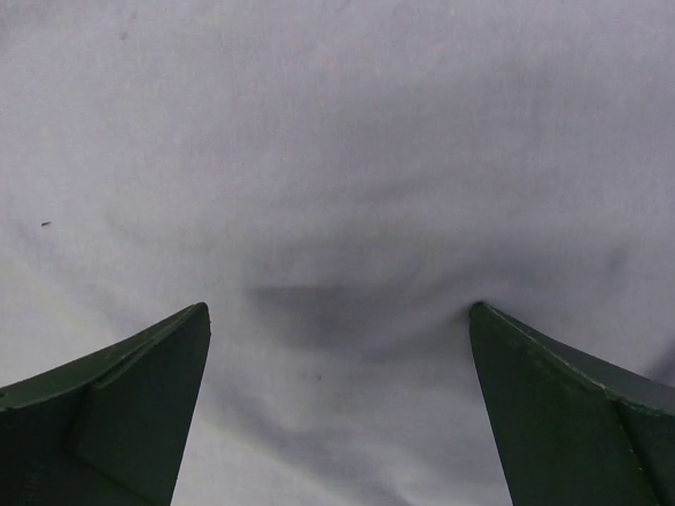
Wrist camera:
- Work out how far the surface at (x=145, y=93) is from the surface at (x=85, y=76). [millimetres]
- Roughly 24 millimetres in a straight line.
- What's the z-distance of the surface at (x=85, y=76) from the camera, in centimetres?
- Approximately 15.9 centimetres.
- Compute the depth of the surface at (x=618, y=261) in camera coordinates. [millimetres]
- 136 millimetres, roughly.
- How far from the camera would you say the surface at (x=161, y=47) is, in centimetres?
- That's 15.0 centimetres.
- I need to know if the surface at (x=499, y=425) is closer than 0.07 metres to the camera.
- No
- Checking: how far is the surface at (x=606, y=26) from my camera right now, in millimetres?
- Roughly 121 millimetres.
